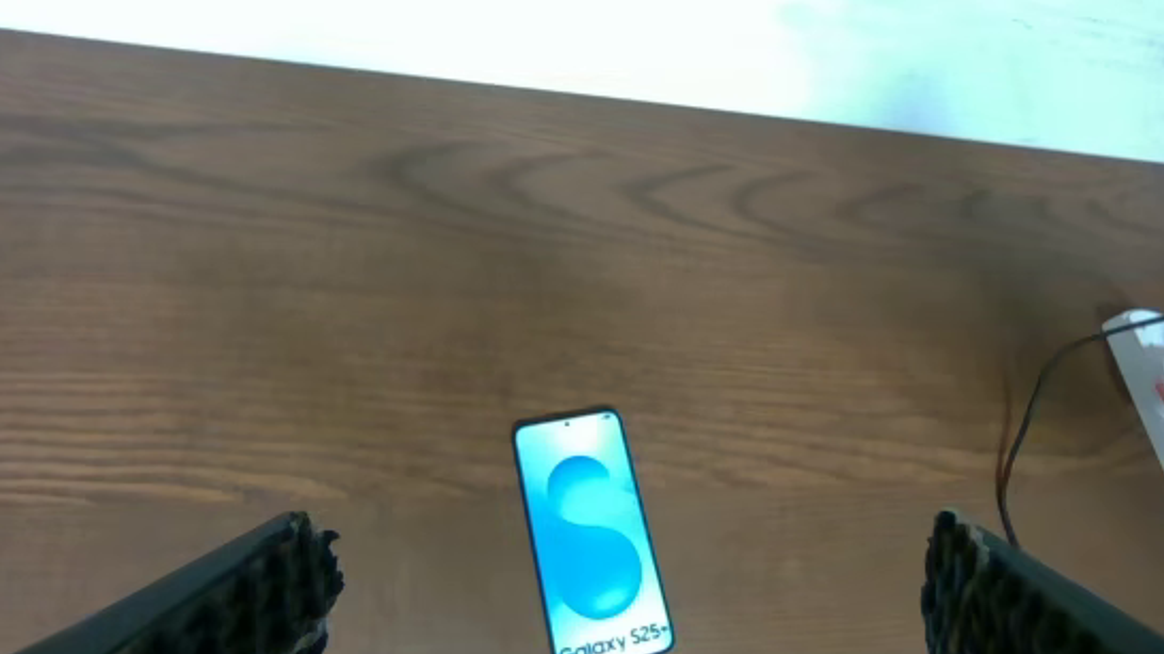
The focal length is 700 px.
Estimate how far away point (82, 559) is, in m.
0.379
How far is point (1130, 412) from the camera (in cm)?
60.7
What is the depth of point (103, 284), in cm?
44.6
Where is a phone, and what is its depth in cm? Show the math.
Pixel: (604, 603)
Endpoints: (535, 551), (646, 530)
Span in pixels = √((646 − 535)² + (551 − 530)²) = 113 px
Real span ≈ 7.2 cm
Distance from the camera = focal length × real span / span in pixels = 700 × 7.2 / 113 = 44.6 cm
